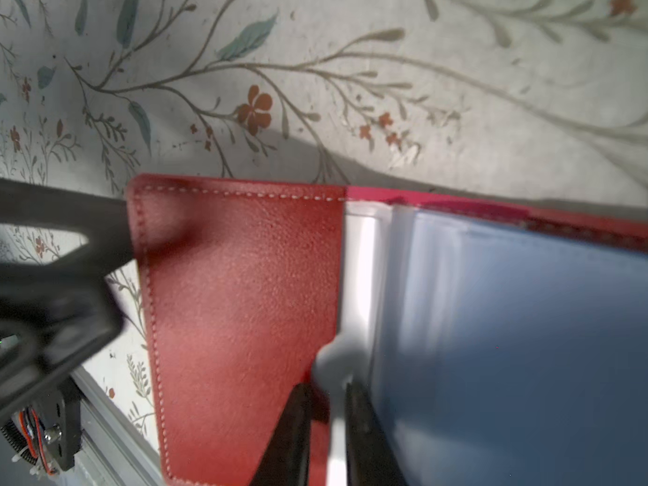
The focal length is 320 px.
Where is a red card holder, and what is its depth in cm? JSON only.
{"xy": [237, 244], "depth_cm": 8.6}
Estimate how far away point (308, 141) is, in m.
0.098
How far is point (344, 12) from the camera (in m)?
0.087
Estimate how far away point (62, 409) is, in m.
0.223
